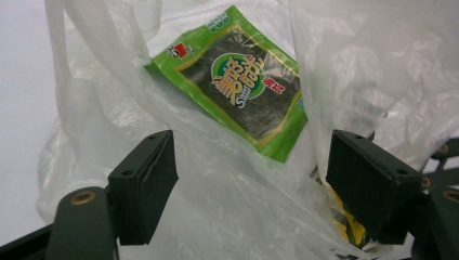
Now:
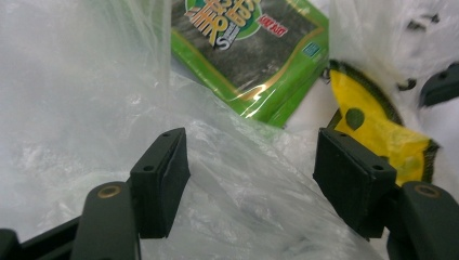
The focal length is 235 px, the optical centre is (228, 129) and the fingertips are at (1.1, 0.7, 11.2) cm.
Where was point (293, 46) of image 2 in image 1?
[290, 100]
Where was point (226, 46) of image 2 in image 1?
[243, 104]
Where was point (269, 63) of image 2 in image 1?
[273, 116]
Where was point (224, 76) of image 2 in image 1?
[243, 128]
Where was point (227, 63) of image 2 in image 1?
[245, 118]
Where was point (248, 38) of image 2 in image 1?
[257, 97]
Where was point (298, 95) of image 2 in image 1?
[294, 138]
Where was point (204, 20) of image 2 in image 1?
[225, 85]
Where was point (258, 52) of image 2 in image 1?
[265, 108]
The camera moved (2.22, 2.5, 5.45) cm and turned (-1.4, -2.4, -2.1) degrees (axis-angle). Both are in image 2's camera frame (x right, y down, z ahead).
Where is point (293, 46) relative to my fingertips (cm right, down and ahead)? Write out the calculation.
Same point in image 1: (290, 100)
Lens distortion: small
With the camera's turn undone = (290, 100) rotated by (1.4, 2.4, 2.1) degrees = (302, 96)
Parallax in y = 96 − 46 = 50 px
Pixels from centre = 96 − 129 = -33 px
Depth = (focal length × move down − pixels from centre × move ahead) / parallax = (235 × 2.5 − (-33) × 5.45) / 50 = (587.5 − (-179.85)) / 50 = 767.35 / 50 = 15.3 cm
Right of the camera = (x − centre x) × depth / focal length = (293 − 228) × 15.3 / 235 = 4.2 cm
Down from the camera = (y − centre y) × depth / focal length = (46 − 129) × 15.3 / 235 = -5.4 cm
Offset = (right, down, depth) − fingertips = (4.2, -5.4, 15.3) − (1.1, 0.7, 11.2) = (3.1, -6.1, 4.1) cm
Between the fingers? no
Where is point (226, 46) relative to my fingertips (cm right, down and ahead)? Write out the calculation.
Same point in image 1: (243, 104)
Lens distortion: small
With the camera's turn undone = (243, 104) rotated by (1.4, 2.4, 2.1) degrees = (254, 99)
Parallax in y = 99 − 46 = 53 px
Pixels from centre = 99 − 129 = -30 px
Depth = (focal length × move down − pixels from centre × move ahead) / parallax = (235 × 2.5 − (-30) × 5.45) / 53 = (587.5 − (-163.5)) / 53 = 751 / 53 = 14.2 cm
Right of the camera = (x − centre x) × depth / focal length = (226 − 228) × 14.2 / 235 = -0.1 cm
Down from the camera = (y − centre y) × depth / focal length = (46 − 129) × 14.2 / 235 = -5.0 cm
Offset = (right, down, depth) − fingertips = (-0.1, -5.0, 14.2) − (1.1, 0.7, 11.2) = (-1.2, -5.7, 3.0) cm
Between the fingers? no
